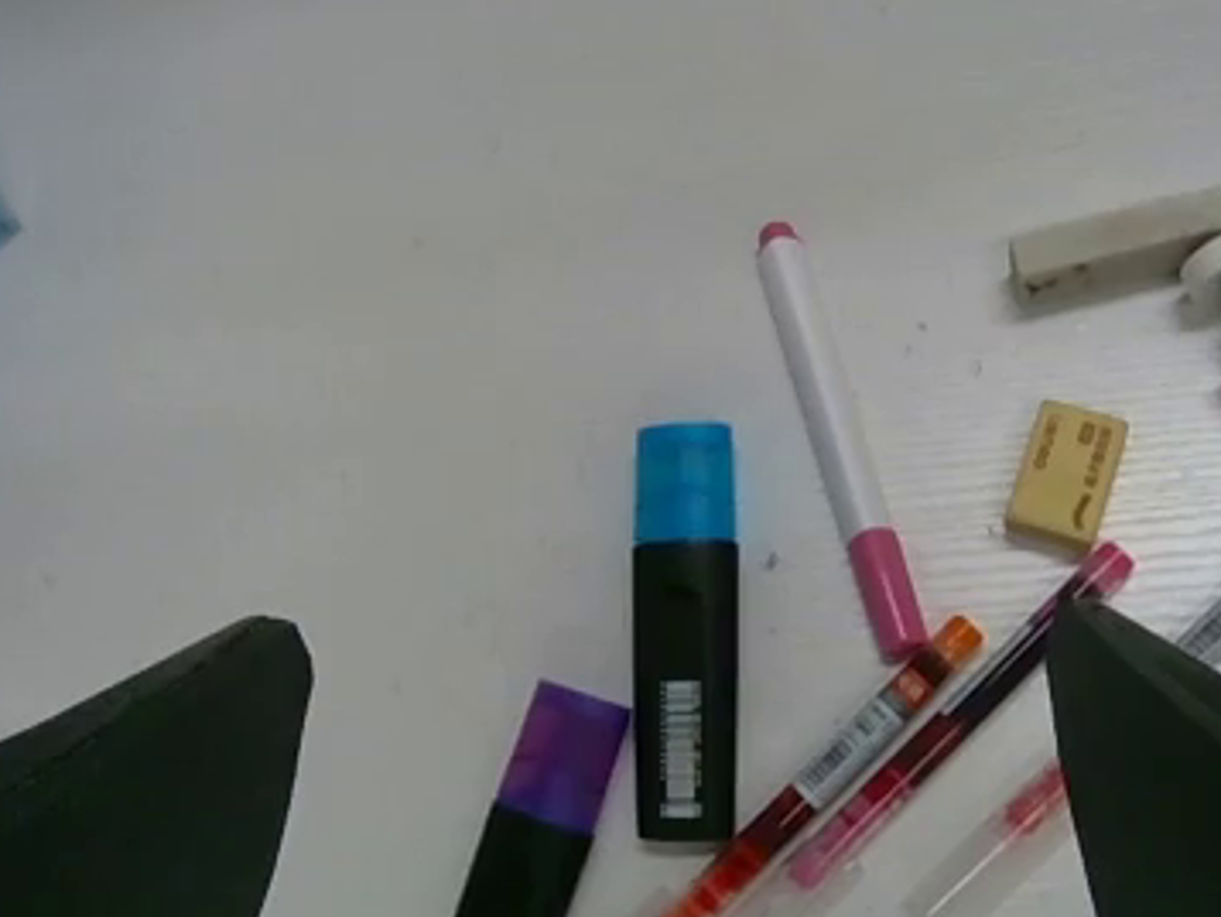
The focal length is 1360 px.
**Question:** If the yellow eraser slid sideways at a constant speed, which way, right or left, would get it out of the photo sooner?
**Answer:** right

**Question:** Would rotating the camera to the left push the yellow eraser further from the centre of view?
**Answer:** yes

